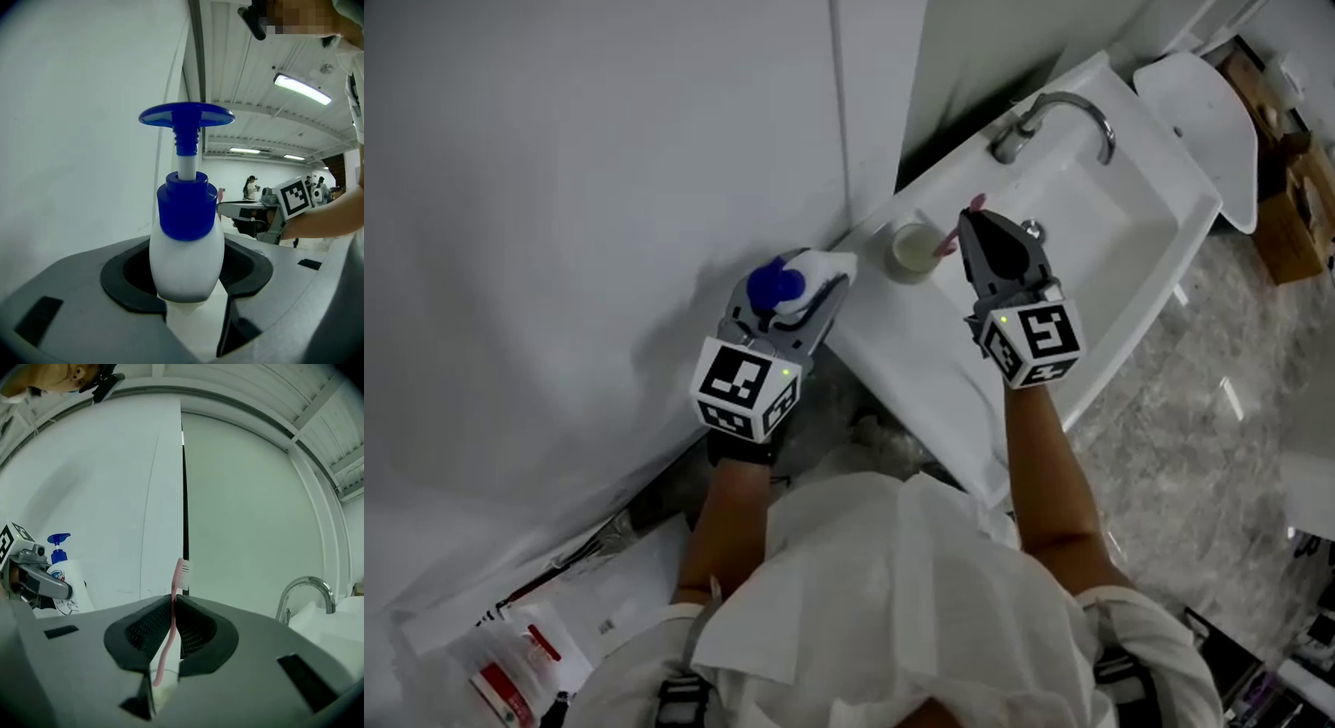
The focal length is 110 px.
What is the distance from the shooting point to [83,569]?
0.208 m

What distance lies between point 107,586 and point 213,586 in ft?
1.225

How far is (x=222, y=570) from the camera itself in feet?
1.417

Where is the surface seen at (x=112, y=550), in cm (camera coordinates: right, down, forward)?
(-16.8, 1.2, 22.9)

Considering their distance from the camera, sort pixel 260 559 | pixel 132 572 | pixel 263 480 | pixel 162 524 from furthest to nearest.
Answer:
pixel 263 480
pixel 260 559
pixel 162 524
pixel 132 572

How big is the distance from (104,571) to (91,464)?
393mm

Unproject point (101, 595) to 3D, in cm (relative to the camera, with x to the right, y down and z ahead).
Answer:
(-19.3, 12.1, 20.7)

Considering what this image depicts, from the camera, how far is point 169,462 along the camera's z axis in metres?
0.293

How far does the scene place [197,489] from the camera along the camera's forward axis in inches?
19.27

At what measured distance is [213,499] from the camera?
1.616 ft

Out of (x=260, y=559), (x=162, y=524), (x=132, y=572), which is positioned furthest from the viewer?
(x=260, y=559)

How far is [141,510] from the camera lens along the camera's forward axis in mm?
256

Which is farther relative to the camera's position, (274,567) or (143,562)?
(274,567)

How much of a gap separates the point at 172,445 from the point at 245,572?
1.987ft

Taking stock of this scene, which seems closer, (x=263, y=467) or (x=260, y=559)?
(x=260, y=559)

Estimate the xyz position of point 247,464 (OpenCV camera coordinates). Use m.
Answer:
(0.480, -0.590, 0.603)

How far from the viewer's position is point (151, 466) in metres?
0.283

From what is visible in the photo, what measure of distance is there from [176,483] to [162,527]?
142 mm

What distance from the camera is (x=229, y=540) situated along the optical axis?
466mm

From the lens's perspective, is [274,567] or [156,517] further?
[274,567]

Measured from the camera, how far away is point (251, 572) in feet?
1.496

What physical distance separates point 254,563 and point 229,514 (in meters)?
0.268

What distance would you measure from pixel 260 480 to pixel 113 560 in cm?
91.5
